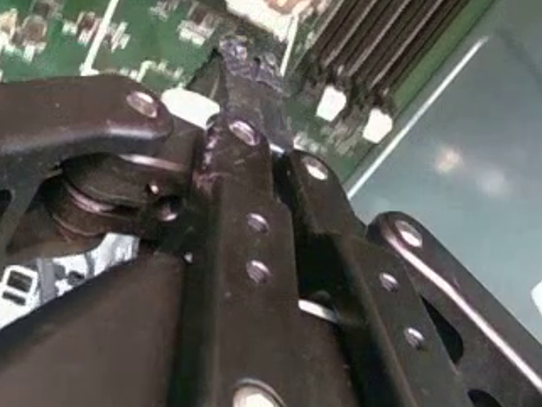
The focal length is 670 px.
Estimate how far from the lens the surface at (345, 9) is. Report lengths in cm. The camera is separated from the surface at (345, 9) by 23.3 centimeters.
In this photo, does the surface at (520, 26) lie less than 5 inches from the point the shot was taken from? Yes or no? no
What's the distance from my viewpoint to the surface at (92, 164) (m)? In camera coordinates, the surface at (92, 164) has a depth of 0.104 meters.
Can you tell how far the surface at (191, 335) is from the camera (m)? In this image, the depth of the surface at (191, 335) is roughly 0.072 meters.
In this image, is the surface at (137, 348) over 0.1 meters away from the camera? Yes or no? no
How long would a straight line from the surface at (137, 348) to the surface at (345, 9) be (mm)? In the real scene, the surface at (137, 348) and the surface at (345, 9) are separated by 186 millimeters, point to point.
